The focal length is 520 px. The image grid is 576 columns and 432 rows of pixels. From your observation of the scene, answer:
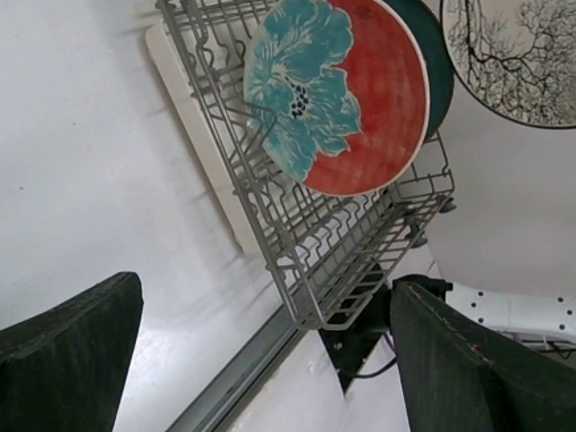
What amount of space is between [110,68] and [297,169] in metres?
0.229

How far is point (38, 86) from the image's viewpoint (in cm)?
46.5

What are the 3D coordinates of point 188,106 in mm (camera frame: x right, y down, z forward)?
(-106, -116, 552)

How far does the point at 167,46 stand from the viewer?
20.89 inches

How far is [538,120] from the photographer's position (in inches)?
19.70

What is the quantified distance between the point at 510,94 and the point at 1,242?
0.481 meters

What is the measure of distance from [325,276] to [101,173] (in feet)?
1.179

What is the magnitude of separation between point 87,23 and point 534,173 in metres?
0.708

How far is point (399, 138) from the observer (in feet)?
1.714

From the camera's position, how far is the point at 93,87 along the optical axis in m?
0.508

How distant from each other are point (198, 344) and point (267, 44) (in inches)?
13.11

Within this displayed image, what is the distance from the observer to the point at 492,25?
50.1cm

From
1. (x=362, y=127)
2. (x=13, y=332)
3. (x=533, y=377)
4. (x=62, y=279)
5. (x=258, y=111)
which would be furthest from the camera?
(x=258, y=111)

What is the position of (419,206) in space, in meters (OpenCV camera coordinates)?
(0.209, -0.014, 0.828)

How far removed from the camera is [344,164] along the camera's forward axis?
57.5 cm

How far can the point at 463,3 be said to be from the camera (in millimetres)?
504

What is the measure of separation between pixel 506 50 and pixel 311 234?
0.298 m

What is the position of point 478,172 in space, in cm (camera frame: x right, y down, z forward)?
(33.3, -7.6, 90.9)

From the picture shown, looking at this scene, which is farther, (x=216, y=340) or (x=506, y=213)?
(x=506, y=213)

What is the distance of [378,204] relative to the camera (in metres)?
0.847

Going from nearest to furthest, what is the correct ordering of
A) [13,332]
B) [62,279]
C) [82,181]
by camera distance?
[13,332]
[62,279]
[82,181]

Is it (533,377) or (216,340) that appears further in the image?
(216,340)

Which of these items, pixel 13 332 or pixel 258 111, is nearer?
pixel 13 332
